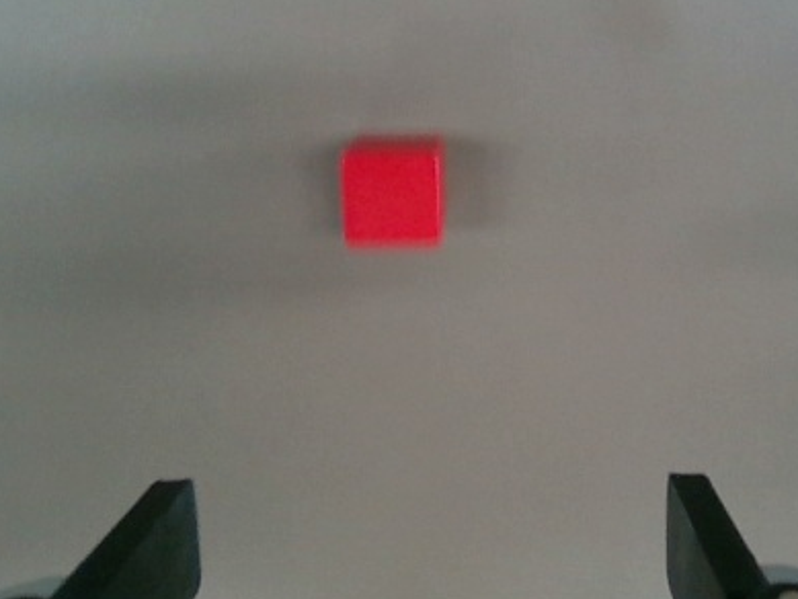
**the move, not forward, that aims the claw at the red block at pixel (x=390, y=173)? Report lengths in mm. Use a full sentence.**
Lining up the fingers on the red block at pixel (x=390, y=173) means moving them 38 mm left and 51 mm up.

**How far ahead of the fingertips is the red block at pixel (x=390, y=173), measured along the gripper's pointing direction? Report lengths in mm. Use a full sentence.**
Projected onto the approach axis, the distance from the fingertips to the red block at pixel (x=390, y=173) comes to 236 mm.

